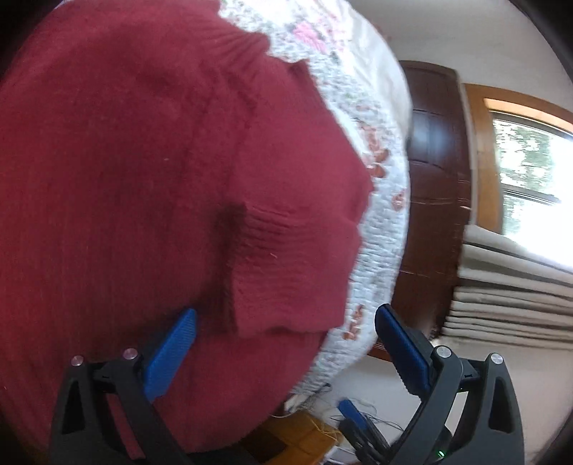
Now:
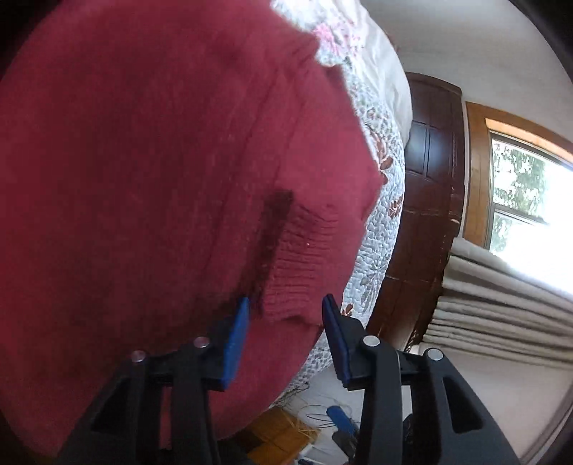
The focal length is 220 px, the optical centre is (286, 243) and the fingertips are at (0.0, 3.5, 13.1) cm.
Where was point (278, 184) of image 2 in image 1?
[230, 195]
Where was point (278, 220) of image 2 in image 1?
[232, 234]
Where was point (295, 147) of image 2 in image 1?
[247, 154]
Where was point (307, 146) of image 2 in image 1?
[264, 150]
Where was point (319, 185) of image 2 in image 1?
[286, 189]
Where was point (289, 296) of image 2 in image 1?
[264, 307]
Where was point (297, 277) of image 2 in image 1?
[269, 288]
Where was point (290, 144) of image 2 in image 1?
[240, 152]
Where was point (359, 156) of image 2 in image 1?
[338, 152]
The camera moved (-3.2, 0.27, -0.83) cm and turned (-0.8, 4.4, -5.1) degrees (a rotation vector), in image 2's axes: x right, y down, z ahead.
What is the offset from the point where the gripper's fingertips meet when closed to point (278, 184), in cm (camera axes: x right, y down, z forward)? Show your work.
Match in image 1: (230, 195)
Lens distortion: small
With the camera's turn undone = (230, 195) rotated by (0.8, -4.4, 5.1) degrees = (216, 185)
Parallax in x = 216 - 278 = -62 px
Pixels from centre = 216 - 286 = -70 px
Depth = (focal length * move right - pixels from centre * move ahead) / parallax = (220 * (-3.2) - (-70) * (-0.83)) / (-62) = (-704 - 58.1) / (-62) = -762.1 / (-62) = 12.3 cm
Right of the camera = (x - centre x) * depth / focal length = (278 - 286) * 12.3 / 220 = -0.4 cm
Down from the camera = (y - centre y) * depth / focal length = (184 - 243) * 12.3 / 220 = -3.3 cm
Offset = (right, down, depth) - fingertips = (-0.4, -3.3, 12.3) - (0.0, 3.5, 13.1) = (-0.4, -6.8, -0.8) cm
Between the fingers? no
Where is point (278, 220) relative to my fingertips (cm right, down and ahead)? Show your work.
Match in image 1: (232, 234)
Lens distortion: small
With the camera's turn undone = (232, 234) rotated by (0.8, -4.4, 5.1) degrees = (215, 225)
Parallax in x = 215 - 278 = -63 px
Pixels from centre = 215 - 286 = -71 px
Depth = (focal length * move right - pixels from centre * move ahead) / parallax = (220 * (-3.2) - (-71) * (-0.83)) / (-63) = (-704 - 58.93) / (-63) = -762.93 / (-63) = 12.1 cm
Right of the camera = (x - centre x) * depth / focal length = (278 - 286) * 12.1 / 220 = -0.4 cm
Down from the camera = (y - centre y) * depth / focal length = (220 - 243) * 12.1 / 220 = -1.3 cm
Offset = (right, down, depth) - fingertips = (-0.4, -1.3, 12.1) - (0.0, 3.5, 13.1) = (-0.4, -4.8, -1.0) cm
Between the fingers? no
